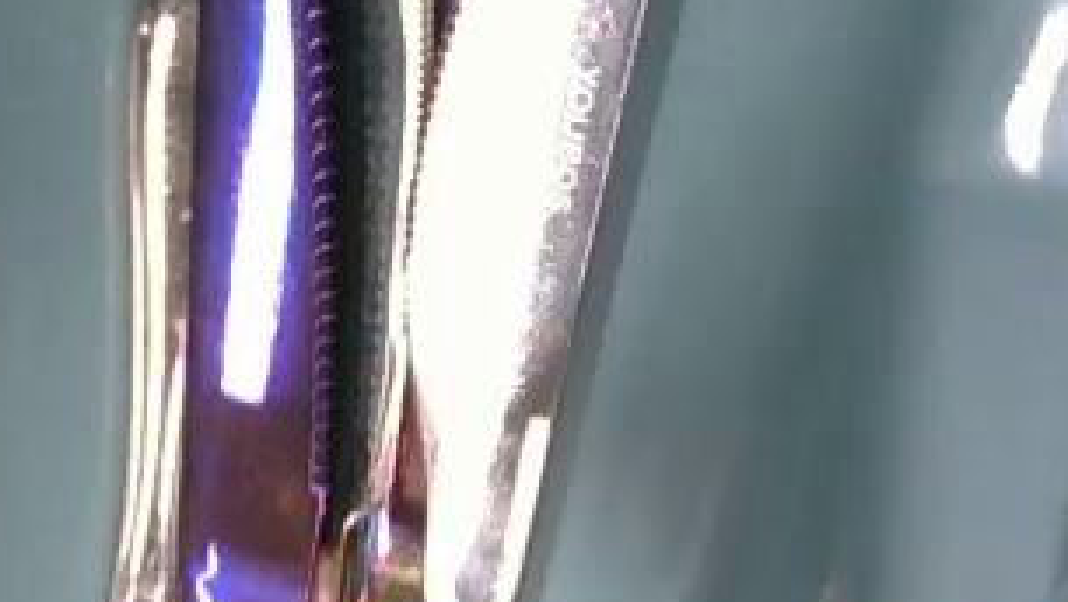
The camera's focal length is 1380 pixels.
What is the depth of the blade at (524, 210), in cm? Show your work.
Physical span ≈ 2.1 cm
Edge pixels: (421, 187), (595, 227)
Span in the image = sqrt((595 - 421)^2 + (227 - 187)^2) = 179 px
Distance from the camera = focal length * physical span / span in the image = 1380 * 2.1 / 179 = 16.2 cm
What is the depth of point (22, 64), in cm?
15.9
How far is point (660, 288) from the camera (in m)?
0.17
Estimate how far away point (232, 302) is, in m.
0.17
